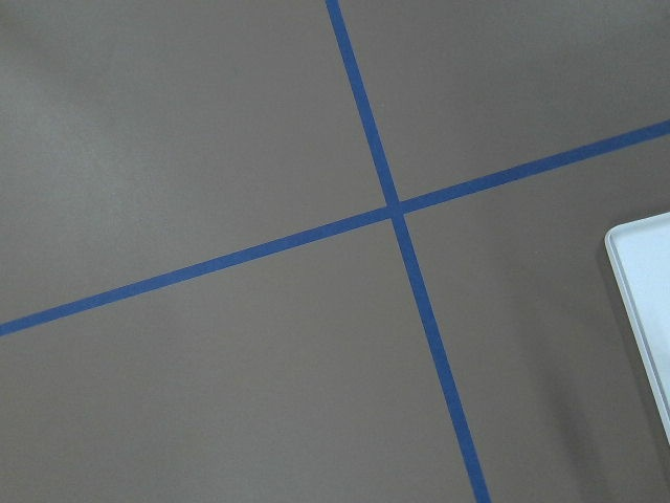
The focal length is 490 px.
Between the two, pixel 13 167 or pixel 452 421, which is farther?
pixel 13 167

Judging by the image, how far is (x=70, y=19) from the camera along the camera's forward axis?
441mm

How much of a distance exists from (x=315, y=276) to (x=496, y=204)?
0.148 metres

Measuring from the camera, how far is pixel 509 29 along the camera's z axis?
0.382m

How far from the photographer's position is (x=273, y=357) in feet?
1.238

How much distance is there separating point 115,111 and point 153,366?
22.1 centimetres

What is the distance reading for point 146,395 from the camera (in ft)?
1.273

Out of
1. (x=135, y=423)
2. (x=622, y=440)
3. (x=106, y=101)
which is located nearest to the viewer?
(x=622, y=440)

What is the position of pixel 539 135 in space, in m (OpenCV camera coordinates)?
(0.155, -0.090, 0.369)

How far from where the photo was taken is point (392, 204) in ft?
1.243

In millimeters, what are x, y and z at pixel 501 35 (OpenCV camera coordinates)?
(131, -172, 383)

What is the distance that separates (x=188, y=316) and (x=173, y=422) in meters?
0.083

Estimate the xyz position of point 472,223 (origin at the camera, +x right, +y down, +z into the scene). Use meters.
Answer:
(0.104, -0.023, 0.368)

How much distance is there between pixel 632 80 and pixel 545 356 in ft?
0.712

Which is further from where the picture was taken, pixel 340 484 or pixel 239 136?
pixel 239 136

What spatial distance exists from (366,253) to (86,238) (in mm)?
238

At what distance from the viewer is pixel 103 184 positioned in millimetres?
416

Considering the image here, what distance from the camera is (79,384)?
39.7 cm

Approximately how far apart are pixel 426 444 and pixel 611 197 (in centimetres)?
22.5

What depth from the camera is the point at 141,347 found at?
0.394 meters

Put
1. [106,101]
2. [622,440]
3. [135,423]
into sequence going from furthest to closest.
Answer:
[106,101] → [135,423] → [622,440]

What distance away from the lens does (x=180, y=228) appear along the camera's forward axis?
40.1cm

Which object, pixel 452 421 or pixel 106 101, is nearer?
pixel 452 421
